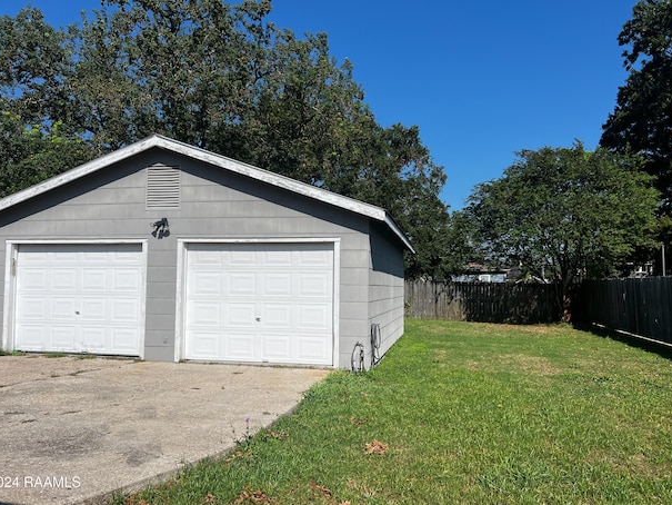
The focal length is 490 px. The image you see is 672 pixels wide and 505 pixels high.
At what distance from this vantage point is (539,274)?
66.7 feet

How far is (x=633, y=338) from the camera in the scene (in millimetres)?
13738

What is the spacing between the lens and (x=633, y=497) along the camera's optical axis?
3.48 m

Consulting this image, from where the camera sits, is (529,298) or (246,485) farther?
(529,298)

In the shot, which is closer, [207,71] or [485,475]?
[485,475]

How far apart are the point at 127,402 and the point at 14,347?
5.23 meters

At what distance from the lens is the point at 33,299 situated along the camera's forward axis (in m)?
9.52

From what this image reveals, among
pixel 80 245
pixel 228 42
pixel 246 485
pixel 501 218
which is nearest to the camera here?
pixel 246 485

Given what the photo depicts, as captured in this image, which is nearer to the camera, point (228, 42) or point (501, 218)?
point (501, 218)

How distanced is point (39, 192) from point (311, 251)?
5.35 m

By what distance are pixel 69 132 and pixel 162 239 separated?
18.3 meters

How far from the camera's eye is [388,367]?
861 centimetres

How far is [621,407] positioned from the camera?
19.4 feet

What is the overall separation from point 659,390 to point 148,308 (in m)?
8.27

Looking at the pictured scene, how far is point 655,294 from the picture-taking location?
40.0 ft

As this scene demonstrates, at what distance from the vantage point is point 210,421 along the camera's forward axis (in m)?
5.11

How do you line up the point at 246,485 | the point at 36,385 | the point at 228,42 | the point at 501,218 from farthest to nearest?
1. the point at 228,42
2. the point at 501,218
3. the point at 36,385
4. the point at 246,485

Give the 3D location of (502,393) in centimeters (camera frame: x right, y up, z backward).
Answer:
(225, -189, -663)

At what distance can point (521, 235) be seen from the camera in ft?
61.5

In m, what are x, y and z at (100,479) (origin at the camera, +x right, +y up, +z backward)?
(-1.70, -1.64, -3.52)

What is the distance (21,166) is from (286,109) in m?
10.7

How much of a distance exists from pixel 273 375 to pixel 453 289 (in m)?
15.2

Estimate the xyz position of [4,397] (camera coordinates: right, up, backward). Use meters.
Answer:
(-4.07, -1.78, -6.00)
